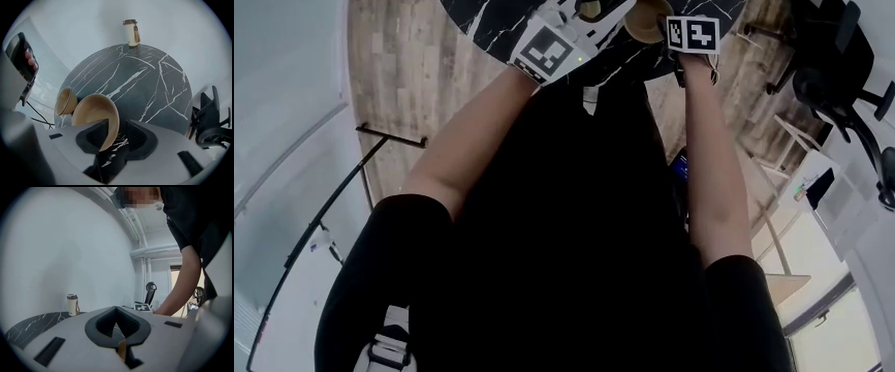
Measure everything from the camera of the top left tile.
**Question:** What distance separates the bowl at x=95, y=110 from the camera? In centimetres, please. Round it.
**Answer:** I'd say 13 centimetres.

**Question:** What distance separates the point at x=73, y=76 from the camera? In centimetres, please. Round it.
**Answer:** I'd say 34 centimetres.

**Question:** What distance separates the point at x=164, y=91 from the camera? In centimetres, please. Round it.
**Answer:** I'd say 13 centimetres.

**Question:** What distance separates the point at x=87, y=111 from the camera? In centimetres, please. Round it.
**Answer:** I'd say 13 centimetres.

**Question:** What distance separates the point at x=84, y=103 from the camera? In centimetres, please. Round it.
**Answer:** I'd say 13 centimetres.

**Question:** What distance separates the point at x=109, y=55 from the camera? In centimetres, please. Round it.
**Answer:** I'd say 33 centimetres.

